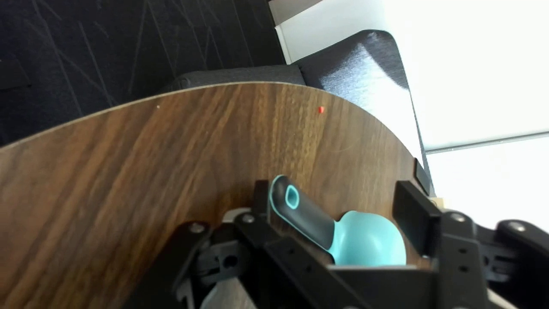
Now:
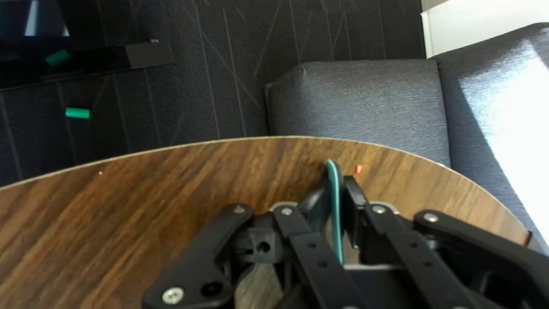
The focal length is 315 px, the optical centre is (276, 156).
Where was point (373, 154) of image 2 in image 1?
[327, 99]
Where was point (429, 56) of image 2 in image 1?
[289, 63]
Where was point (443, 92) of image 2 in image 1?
hidden
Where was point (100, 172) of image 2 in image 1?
[158, 106]
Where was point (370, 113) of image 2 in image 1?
hidden
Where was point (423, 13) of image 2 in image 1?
[276, 27]
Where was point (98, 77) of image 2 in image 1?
out of view
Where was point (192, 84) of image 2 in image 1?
[56, 108]
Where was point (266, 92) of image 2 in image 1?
hidden
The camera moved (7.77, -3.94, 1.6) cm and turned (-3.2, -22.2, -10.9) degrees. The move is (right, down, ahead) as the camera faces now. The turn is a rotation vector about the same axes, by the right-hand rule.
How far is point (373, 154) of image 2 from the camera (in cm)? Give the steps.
Same point in image 1: (327, 99)
Lens distortion: small
Without the rotation = (327, 99) rotated by (3.2, 22.2, 10.9) degrees = (484, 95)
Shift in x = 484 - 373 = 111 px
Pixels from centre = 484 - 276 = 208 px
Depth = (focal length * move right - pixels from centre * move ahead) / shift = (315 * 7.77 - 208 * 1.6) / 111 = (2447.55 - 332.8) / 111 = 2114.75 / 111 = 19.1 cm
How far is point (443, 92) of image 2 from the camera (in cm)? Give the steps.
Same point in image 1: hidden, so can't triangulate
Estimated depth ~ 121.8 cm
